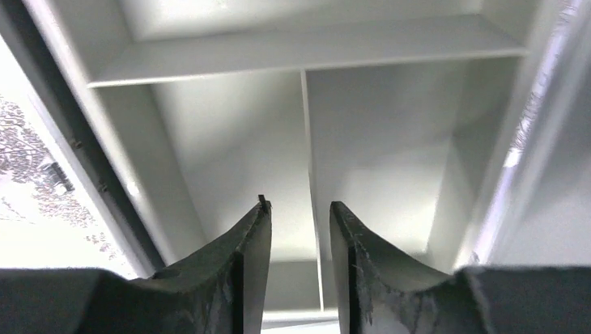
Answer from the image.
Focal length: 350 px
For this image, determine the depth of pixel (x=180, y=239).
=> approx. 168 millimeters
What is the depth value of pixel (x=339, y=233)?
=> approx. 123 millimeters
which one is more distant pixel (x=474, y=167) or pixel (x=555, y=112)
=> pixel (x=474, y=167)
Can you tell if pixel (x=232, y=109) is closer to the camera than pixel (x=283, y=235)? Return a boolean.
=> true
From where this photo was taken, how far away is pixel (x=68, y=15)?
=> approx. 97 millimeters
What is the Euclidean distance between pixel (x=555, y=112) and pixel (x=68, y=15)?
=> approx. 154 millimeters
